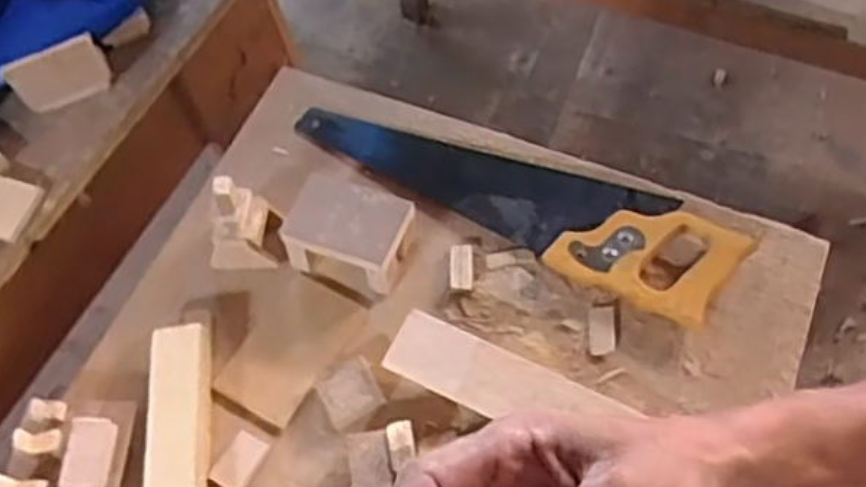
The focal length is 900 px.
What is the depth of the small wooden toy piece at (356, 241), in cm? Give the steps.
Opposite edges: (288, 210), (402, 254)
Actual size: about 10.1 cm
Apparent size = sqrt((402 - 288)^2 + (254 - 210)^2) = 122 px
Distance = focal length * actual size / apparent size = 900 * 10.1 / 122 = 74.5 cm
